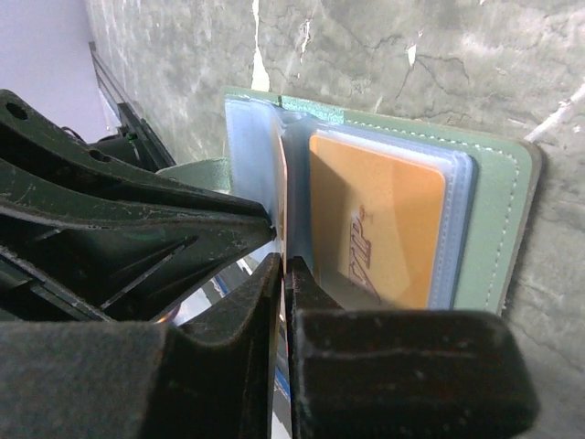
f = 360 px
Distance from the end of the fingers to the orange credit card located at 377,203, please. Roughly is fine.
about 5 centimeters
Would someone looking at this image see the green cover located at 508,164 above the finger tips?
yes
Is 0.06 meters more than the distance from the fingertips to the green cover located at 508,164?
no
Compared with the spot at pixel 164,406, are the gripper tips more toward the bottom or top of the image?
top
